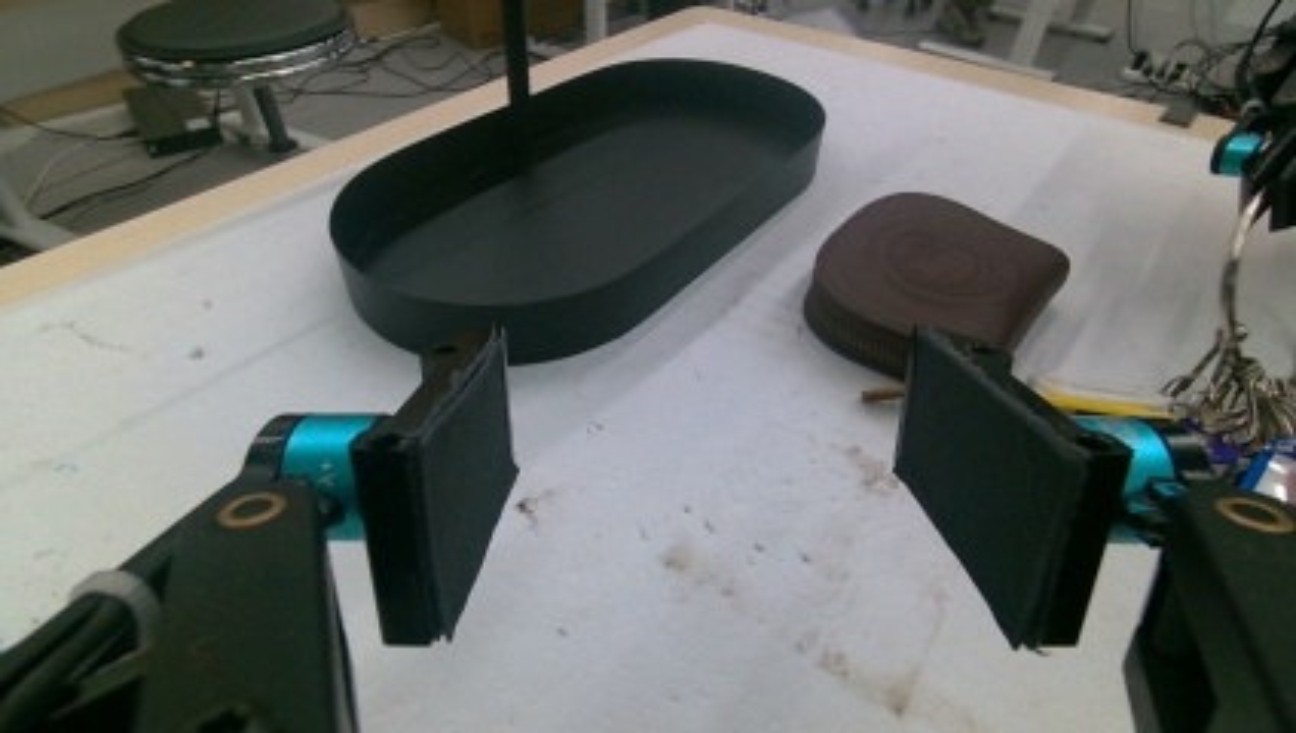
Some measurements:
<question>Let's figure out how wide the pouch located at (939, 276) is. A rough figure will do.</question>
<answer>Approximately 0.08 m</answer>
